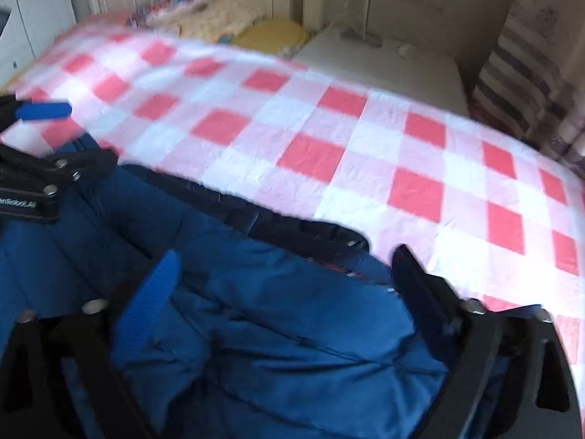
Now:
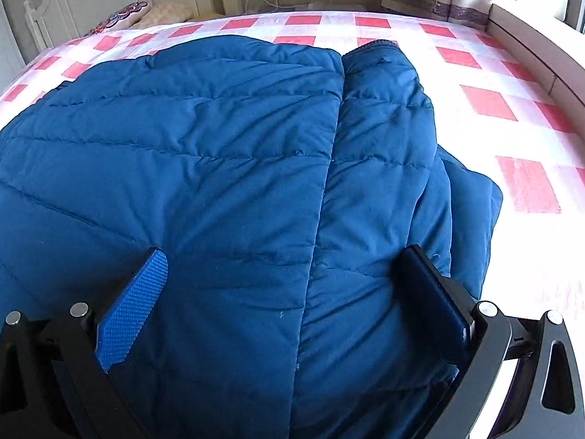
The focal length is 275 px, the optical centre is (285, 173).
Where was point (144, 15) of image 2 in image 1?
[210, 1]
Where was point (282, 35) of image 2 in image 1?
[405, 162]
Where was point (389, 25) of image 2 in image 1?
[515, 170]
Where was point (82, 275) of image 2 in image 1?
on the gripper
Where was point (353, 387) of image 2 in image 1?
on the gripper
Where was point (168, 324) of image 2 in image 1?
on the gripper
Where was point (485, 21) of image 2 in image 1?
out of view
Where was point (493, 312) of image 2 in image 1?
on the gripper
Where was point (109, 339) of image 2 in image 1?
on the gripper
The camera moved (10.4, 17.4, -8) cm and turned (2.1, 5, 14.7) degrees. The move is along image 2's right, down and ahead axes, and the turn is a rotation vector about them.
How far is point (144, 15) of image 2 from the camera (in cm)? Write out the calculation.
Match in image 1: (210, 1)
Lens distortion: too large to triangulate
Estimated depth ≈ 91.2 cm
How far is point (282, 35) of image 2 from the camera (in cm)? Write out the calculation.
Match in image 1: (405, 162)
Lens distortion: too large to triangulate
Estimated depth ≈ 37.3 cm
